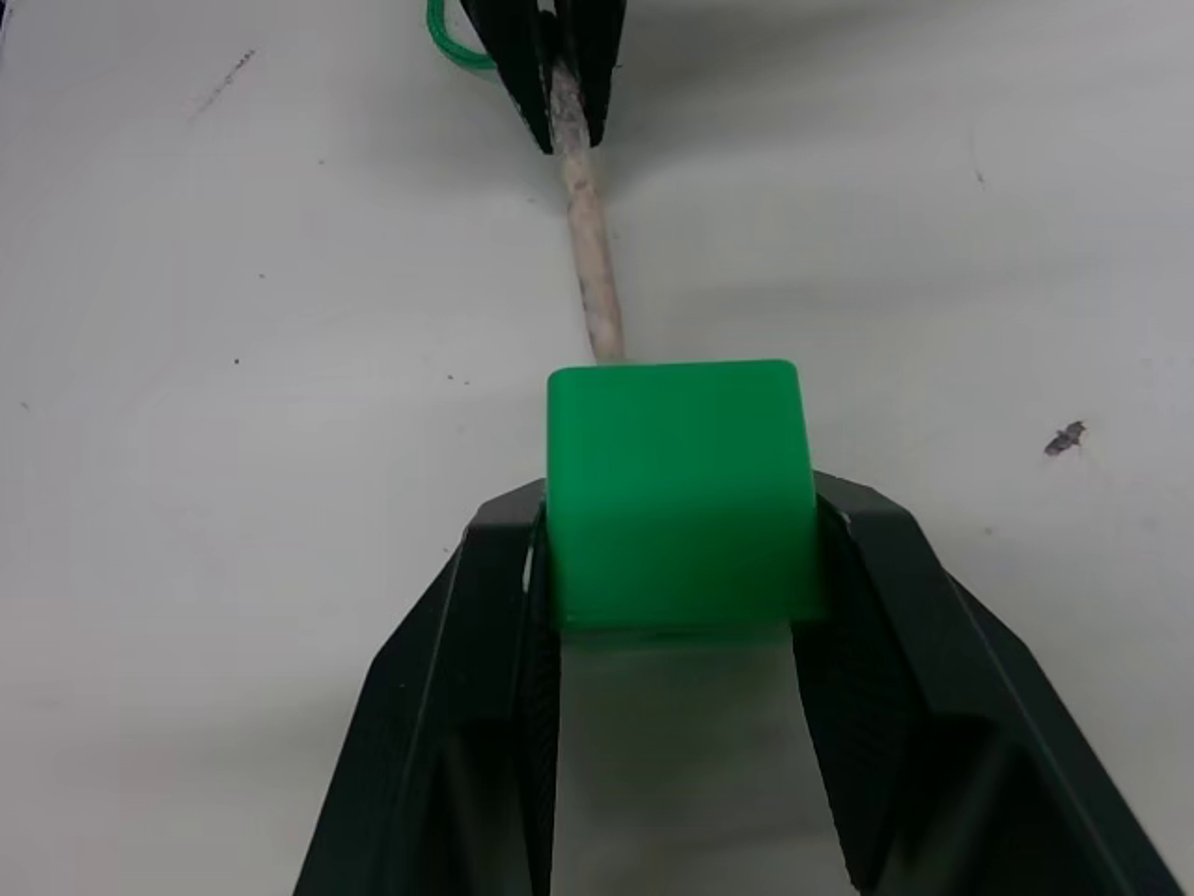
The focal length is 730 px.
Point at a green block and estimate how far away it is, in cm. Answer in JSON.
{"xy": [681, 499], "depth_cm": 7.4}
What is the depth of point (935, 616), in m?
0.06
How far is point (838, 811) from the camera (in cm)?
7.2
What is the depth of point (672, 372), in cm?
7.9
